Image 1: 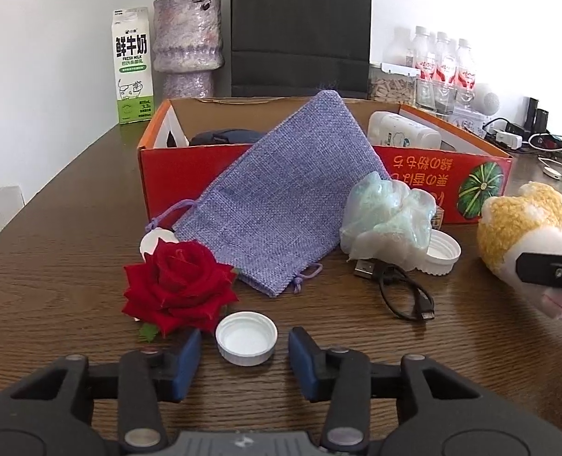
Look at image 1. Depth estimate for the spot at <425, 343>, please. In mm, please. ~176 millimetres
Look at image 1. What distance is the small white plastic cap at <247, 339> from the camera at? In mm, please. ~162 millimetres
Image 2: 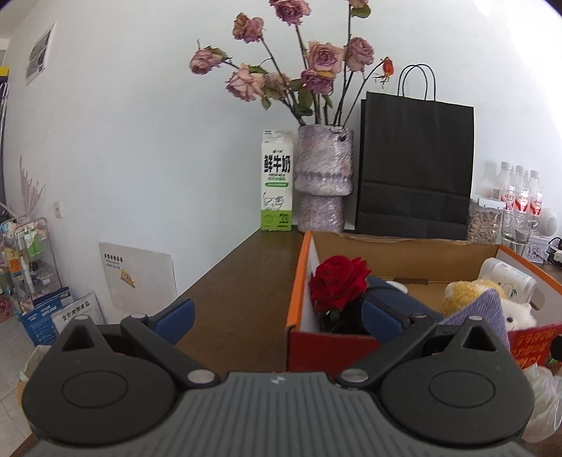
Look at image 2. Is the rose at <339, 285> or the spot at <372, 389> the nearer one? the spot at <372, 389>
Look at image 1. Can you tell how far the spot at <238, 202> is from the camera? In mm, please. ~231 millimetres
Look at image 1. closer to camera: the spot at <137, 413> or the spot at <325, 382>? the spot at <137, 413>
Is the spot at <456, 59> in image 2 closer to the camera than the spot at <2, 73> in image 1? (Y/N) Y
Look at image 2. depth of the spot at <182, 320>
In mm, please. ~122 millimetres
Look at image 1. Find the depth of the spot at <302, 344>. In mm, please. ~123 millimetres
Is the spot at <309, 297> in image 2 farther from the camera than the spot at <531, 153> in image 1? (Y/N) N
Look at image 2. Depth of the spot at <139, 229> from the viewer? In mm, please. ~864 millimetres
